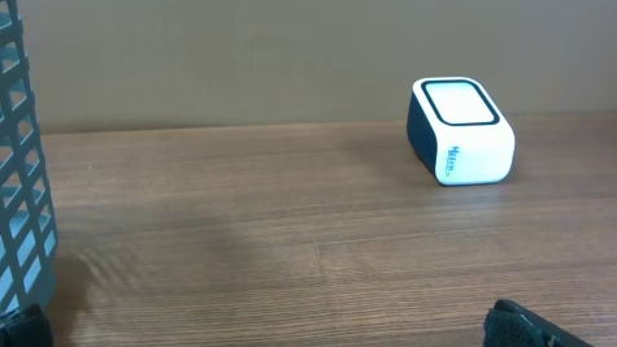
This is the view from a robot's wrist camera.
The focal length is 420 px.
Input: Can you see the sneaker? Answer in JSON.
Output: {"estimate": false}
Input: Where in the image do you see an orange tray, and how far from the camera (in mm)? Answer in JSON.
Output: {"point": null, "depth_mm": null}
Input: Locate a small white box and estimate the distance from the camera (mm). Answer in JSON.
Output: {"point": [460, 131], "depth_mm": 452}
